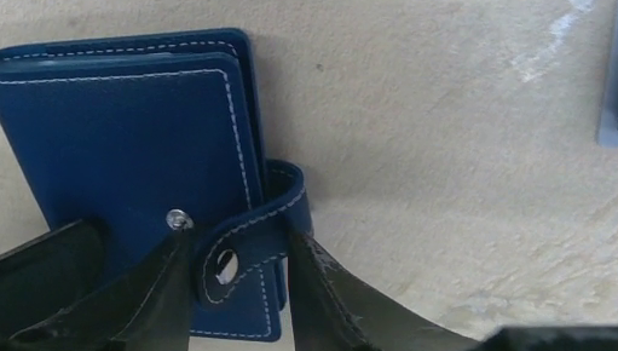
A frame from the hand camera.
Comparing how far the point at (94, 321) and the point at (144, 205) are from the camera, the nearer is the point at (94, 321).
The z-distance from the camera to the point at (537, 166) is 6.0 inches.
Looking through the camera, the point at (250, 251) is about 5.7 inches away.
Along the camera's viewing axis, the point at (375, 116) is 5.8 inches out.
